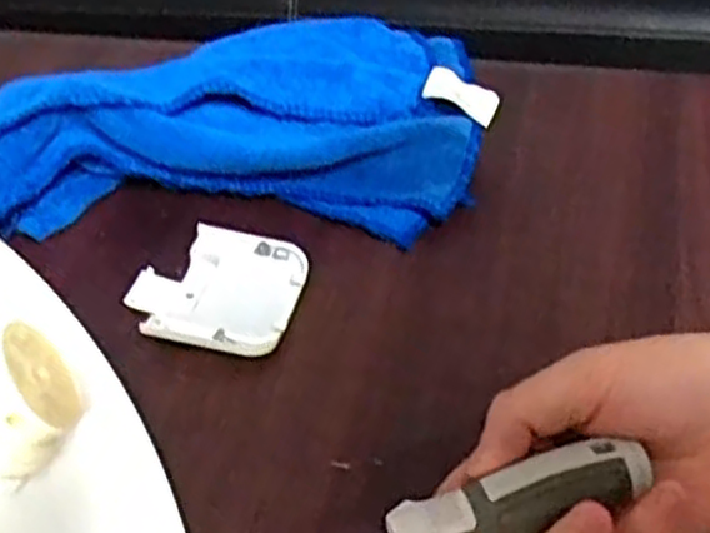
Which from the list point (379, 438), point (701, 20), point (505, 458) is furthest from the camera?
point (701, 20)

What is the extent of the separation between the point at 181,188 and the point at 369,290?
5.13 inches

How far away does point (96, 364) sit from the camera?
1.158ft

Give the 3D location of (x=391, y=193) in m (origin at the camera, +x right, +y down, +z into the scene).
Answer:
(0.019, -0.037, 0.488)

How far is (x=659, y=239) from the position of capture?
465 millimetres

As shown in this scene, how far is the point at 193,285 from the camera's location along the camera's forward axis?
457mm

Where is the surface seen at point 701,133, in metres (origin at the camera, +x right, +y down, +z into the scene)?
(0.190, -0.073, 0.522)

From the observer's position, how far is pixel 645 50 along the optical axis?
52.27 inches

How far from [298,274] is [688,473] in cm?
20.7

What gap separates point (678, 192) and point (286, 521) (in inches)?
10.59

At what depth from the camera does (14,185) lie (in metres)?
0.482

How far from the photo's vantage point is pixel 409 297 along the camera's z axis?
0.444 m

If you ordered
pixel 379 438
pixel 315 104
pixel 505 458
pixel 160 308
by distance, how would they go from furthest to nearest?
1. pixel 315 104
2. pixel 160 308
3. pixel 379 438
4. pixel 505 458

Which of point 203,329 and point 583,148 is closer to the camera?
point 203,329

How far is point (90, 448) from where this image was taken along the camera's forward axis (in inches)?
13.66

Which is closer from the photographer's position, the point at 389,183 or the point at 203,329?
the point at 203,329

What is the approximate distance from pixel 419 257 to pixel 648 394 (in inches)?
7.18

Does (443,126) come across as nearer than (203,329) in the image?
No

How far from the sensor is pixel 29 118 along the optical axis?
0.476 metres

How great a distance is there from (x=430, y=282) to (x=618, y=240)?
0.098 metres

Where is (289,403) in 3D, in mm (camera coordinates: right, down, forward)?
(-28, 59, 404)

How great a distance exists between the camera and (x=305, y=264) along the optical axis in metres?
0.451

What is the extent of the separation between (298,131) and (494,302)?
13.9cm
